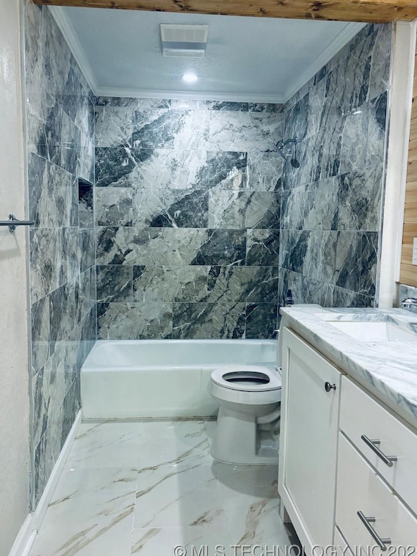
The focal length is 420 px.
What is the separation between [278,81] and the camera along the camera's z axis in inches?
128

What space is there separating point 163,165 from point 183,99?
0.58 m

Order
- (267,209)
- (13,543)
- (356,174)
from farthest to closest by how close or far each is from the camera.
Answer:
(267,209), (356,174), (13,543)

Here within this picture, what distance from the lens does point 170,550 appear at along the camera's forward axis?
5.83 feet

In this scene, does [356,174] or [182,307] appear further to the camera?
[182,307]

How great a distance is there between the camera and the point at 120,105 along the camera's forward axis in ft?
11.4

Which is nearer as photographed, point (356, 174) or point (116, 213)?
point (356, 174)

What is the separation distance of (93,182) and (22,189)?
1865mm

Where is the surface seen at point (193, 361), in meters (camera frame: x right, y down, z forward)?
(-0.13, 0.73, 3.69)

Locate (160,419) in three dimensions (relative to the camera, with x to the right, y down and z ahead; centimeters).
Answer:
(-34, 101, 300)

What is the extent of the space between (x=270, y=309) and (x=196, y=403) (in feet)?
3.97

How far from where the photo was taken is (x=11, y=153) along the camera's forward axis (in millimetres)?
1552

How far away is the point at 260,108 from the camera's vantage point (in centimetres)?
361

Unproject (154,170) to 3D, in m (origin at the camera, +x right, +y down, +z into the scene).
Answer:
(-0.46, -0.92, 3.57)

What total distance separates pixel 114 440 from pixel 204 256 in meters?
1.69

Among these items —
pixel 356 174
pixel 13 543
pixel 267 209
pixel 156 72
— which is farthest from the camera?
pixel 267 209

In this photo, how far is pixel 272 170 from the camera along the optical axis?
145 inches

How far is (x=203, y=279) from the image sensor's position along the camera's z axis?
372 centimetres

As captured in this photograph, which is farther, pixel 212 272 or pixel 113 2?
pixel 212 272

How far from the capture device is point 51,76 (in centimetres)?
210

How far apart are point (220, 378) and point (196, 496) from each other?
0.65 m

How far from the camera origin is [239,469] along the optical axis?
2.39 metres

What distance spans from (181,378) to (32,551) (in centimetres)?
144
